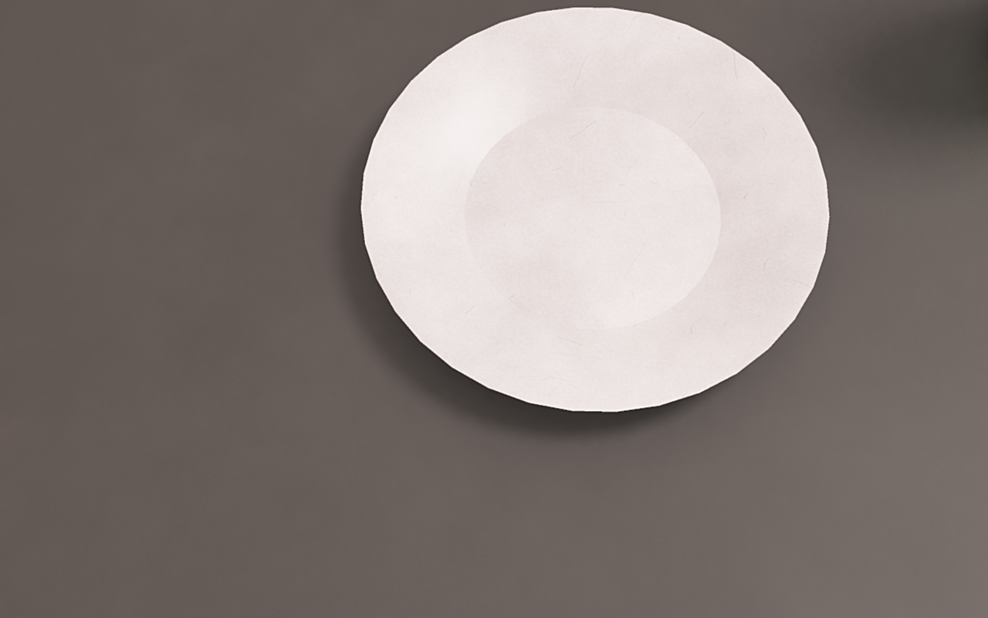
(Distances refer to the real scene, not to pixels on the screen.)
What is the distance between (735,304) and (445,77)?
13.4 cm

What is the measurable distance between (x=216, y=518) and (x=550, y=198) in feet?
0.52

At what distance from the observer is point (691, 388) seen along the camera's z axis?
45.2 centimetres

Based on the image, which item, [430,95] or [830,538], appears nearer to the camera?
[830,538]

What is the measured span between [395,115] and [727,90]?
0.393 ft

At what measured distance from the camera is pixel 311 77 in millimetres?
528

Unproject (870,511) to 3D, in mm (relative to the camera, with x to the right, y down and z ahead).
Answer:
(121, 65, 450)

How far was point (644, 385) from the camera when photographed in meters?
0.45

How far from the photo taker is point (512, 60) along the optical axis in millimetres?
514

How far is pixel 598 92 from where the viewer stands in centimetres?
51.5

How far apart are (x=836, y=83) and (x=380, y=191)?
176 millimetres

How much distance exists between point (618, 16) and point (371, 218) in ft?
0.40

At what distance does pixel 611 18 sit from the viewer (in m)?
0.52

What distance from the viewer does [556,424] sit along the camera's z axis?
0.47 m

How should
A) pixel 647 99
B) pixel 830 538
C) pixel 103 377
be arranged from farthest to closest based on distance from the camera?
pixel 647 99 → pixel 103 377 → pixel 830 538

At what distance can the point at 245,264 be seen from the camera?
494mm

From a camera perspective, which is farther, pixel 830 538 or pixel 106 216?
pixel 106 216

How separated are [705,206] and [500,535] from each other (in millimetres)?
139

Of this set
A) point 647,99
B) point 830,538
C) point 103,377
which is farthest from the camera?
point 647,99

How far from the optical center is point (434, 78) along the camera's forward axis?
507mm

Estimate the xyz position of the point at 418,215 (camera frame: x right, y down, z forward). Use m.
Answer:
(-0.026, -0.032, 0.488)

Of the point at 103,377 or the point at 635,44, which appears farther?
the point at 635,44

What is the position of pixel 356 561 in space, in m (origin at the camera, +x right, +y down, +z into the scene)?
(-0.043, 0.080, 0.446)
